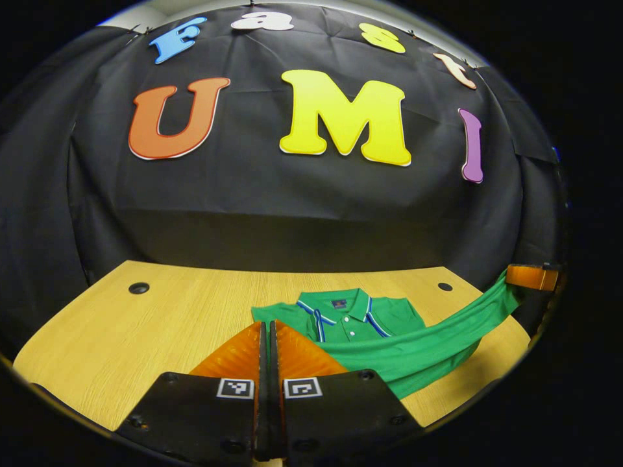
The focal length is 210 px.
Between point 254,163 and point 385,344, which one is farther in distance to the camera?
point 254,163

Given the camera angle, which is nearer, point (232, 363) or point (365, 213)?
point (232, 363)

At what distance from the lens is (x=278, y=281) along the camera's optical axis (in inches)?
18.78

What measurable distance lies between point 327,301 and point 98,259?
72.3 centimetres

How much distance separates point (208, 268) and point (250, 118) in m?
0.455

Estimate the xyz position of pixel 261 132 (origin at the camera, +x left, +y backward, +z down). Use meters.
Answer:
(0.107, -0.435, -0.278)

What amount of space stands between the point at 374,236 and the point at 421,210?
0.172 metres

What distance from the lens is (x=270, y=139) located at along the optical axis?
0.442 metres

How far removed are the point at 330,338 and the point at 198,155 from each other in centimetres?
52.3

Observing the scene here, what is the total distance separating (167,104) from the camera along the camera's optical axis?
36.4 centimetres

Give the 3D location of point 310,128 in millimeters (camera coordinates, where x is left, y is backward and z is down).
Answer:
(-10, -450, -292)

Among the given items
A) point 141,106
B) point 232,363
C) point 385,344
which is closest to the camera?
point 232,363

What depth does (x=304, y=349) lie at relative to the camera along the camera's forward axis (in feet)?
0.337

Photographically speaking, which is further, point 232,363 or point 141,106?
point 141,106

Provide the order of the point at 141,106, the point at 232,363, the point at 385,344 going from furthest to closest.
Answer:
the point at 141,106, the point at 385,344, the point at 232,363

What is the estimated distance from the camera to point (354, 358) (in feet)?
0.805

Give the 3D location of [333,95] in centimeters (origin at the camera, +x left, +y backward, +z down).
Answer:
(-8.1, -43.6, -41.2)

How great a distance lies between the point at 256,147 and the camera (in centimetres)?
43.9

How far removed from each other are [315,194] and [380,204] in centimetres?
17.2

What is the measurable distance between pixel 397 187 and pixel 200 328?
0.565 meters

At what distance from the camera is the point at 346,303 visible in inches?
15.93

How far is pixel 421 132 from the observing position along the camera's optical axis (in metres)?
0.480

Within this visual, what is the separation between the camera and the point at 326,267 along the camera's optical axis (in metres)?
0.543
